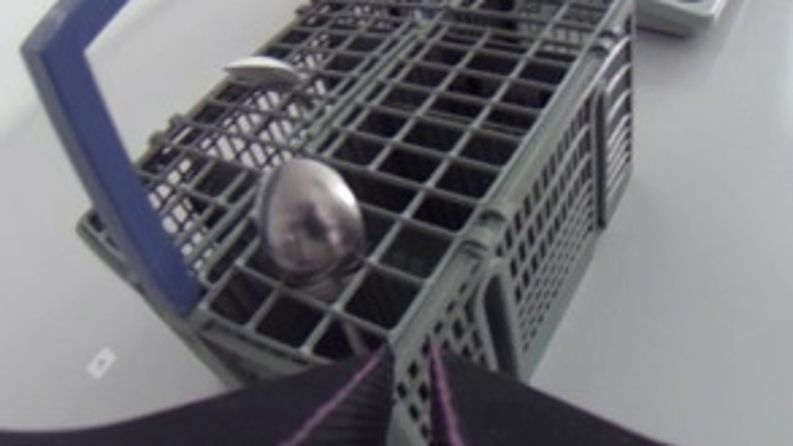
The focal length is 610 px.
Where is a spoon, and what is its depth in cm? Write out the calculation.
Position in the image: (309, 212)
Opposite edges: (309, 160), (309, 282)
Span in pixels = 282 − 160 = 122 px
True span ≈ 3.2 cm
Distance from the camera = focal length × true span / span in pixels = 610 × 3.2 / 122 = 16.0 cm
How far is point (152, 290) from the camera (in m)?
0.16
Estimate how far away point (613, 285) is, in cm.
28.7
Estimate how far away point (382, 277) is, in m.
0.17
